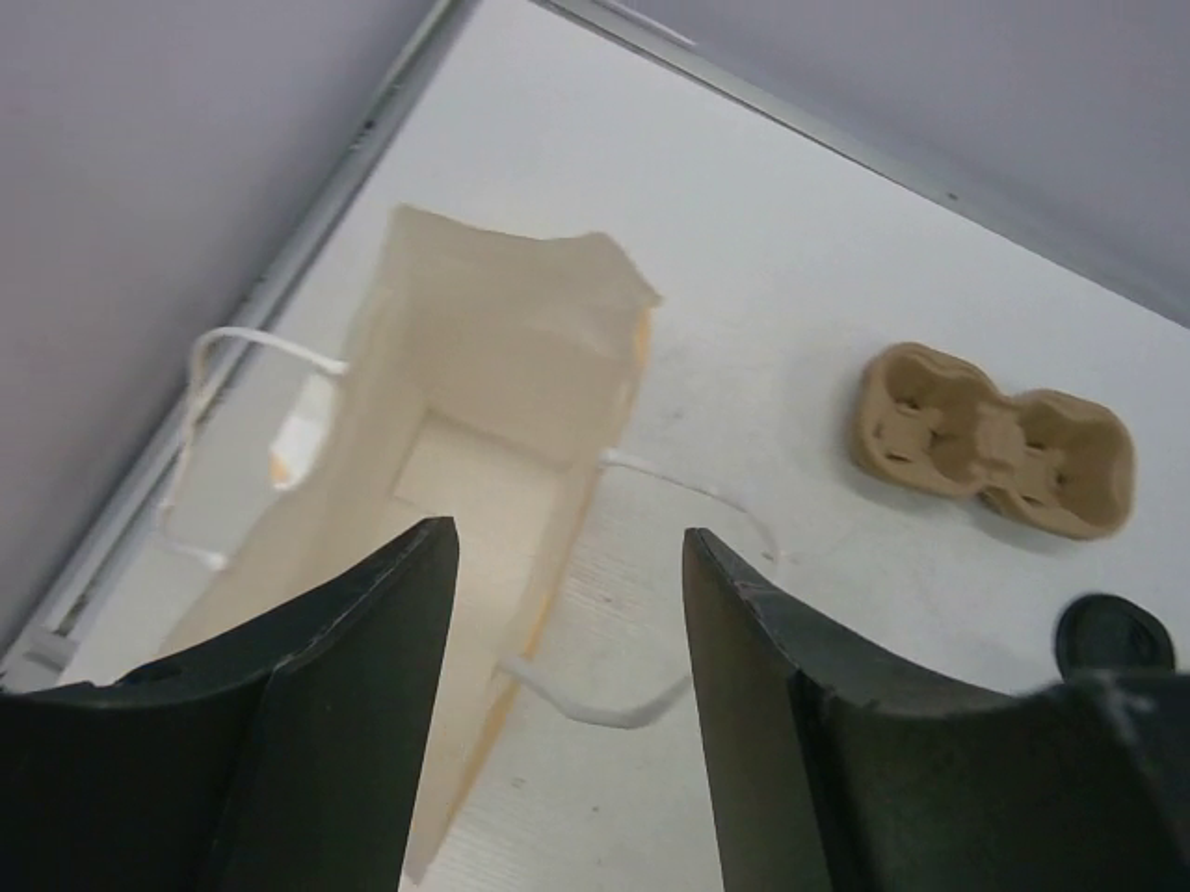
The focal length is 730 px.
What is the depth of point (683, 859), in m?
0.472
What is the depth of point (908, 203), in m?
0.627
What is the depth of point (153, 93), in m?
0.382
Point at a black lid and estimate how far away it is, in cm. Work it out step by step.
Location: (1105, 632)
Edge pixels: (1055, 637), (1165, 629)
Size in the image = √((1165 − 1055)² + (637 − 629)²) = 110 px
Real size ≈ 8.3 cm
Depth = focal length × real size / size in the image = 730 × 8.3 / 110 = 55.1 cm
